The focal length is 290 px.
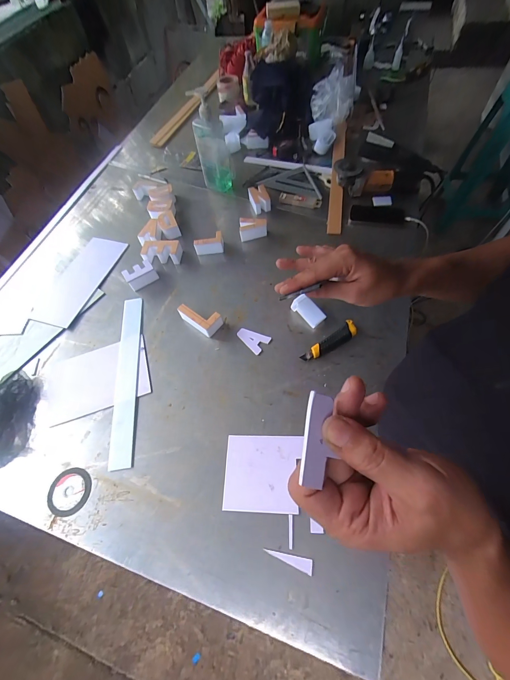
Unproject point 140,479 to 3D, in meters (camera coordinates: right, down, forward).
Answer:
(-0.239, 0.292, 0.599)

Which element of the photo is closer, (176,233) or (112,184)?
(176,233)

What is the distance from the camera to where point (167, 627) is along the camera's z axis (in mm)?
1068

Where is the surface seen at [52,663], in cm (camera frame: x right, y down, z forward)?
(-73.2, 116.8, 103.8)

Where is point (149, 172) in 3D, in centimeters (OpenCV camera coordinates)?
(-42.2, -67.0, 114.8)

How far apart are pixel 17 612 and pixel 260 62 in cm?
235.9

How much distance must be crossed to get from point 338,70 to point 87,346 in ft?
4.02

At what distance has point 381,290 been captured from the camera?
13.44 inches

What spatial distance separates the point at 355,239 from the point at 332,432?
2.853 ft

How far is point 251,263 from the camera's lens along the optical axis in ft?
2.86

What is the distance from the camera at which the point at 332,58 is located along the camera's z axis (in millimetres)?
1363

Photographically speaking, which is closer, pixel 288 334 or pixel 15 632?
pixel 288 334

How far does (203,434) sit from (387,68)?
165.5cm

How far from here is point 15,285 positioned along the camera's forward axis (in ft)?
3.03

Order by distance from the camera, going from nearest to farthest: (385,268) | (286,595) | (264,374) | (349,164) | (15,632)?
(385,268)
(286,595)
(264,374)
(349,164)
(15,632)

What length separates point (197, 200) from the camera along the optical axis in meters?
1.02

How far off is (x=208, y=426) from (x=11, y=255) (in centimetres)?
165.3

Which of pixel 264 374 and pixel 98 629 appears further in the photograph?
pixel 98 629

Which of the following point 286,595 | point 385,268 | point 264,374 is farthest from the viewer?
point 264,374

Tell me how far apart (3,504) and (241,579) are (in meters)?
0.51

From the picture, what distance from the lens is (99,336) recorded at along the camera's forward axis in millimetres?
780

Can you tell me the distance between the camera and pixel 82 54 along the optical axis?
6.387ft

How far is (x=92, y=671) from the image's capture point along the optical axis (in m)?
1.03
